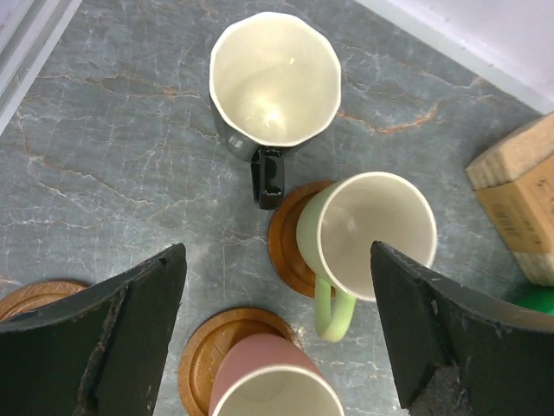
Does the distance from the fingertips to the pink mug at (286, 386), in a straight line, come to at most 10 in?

Yes

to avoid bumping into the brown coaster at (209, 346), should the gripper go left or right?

right

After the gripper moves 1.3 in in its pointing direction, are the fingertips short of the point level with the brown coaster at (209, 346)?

No

